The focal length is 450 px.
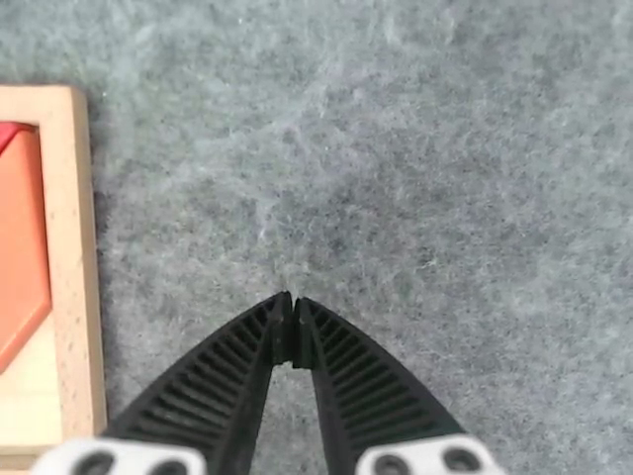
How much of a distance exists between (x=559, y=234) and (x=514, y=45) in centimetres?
5.9

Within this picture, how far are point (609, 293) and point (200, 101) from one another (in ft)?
0.462

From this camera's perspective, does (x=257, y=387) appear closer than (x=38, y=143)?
Yes

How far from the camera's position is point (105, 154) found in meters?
0.136

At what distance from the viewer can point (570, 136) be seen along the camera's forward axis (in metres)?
0.138

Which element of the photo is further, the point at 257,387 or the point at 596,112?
the point at 596,112

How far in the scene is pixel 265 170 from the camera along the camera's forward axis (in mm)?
136

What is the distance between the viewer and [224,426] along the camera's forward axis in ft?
0.277

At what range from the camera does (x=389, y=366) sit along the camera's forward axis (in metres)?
0.099

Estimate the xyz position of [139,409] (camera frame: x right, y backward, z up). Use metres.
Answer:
(-0.033, -0.086, -0.034)

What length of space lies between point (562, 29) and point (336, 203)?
3.35 inches

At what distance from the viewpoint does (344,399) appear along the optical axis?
0.091 meters

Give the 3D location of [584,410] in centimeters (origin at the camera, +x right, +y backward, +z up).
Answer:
(8.8, -14.5, -5.8)

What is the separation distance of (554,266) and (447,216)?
0.122 feet

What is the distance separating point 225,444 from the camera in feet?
0.261

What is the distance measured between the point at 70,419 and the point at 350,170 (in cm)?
11.1

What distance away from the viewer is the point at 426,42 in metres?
0.134

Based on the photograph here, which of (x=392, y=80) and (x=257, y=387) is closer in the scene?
(x=257, y=387)

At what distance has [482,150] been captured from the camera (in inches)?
5.44

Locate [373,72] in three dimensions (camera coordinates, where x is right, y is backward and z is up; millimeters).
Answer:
(18, -135, 48)

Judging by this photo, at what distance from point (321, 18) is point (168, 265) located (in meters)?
0.087
